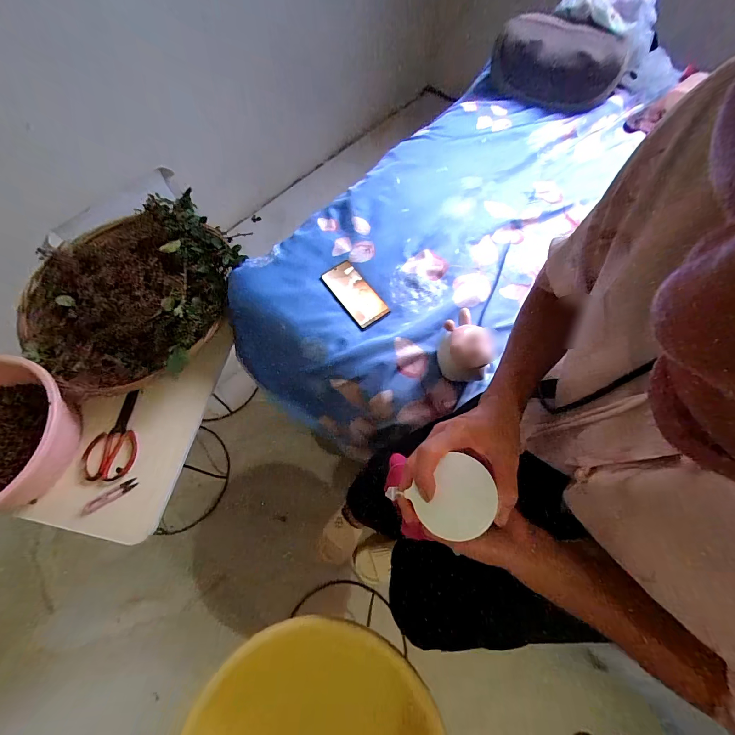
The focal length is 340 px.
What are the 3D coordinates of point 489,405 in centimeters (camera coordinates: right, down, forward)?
(13.1, 4.1, 36.9)

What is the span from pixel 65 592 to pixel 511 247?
61.95 inches

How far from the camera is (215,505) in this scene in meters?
1.107

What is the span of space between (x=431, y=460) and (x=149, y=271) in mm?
784

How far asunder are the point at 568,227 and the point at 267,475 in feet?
3.640

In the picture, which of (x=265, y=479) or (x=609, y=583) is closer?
(x=609, y=583)

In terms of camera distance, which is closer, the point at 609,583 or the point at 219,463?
the point at 609,583

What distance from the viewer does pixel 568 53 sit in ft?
2.991

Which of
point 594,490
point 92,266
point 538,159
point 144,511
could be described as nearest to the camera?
point 594,490

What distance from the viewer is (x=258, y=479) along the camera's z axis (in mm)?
1143

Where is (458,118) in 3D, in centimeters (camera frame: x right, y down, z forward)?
(25.3, -69.3, 95.5)

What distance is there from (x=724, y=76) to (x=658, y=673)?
46.4 cm

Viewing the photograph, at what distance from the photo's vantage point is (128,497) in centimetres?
69.2

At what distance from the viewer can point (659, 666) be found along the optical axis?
1.027 ft

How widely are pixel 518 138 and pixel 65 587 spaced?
1.828 meters

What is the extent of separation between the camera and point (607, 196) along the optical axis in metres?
0.261

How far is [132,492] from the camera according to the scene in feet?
2.285

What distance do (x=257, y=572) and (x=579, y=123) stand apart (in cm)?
154.7

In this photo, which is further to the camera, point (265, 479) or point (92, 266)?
point (265, 479)

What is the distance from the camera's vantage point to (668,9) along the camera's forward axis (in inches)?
34.72

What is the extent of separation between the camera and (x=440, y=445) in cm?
31.6

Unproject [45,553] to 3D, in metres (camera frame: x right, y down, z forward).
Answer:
(-0.953, 0.552, 1.016)

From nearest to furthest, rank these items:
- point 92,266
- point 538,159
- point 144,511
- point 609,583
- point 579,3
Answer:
point 609,583
point 144,511
point 92,266
point 538,159
point 579,3
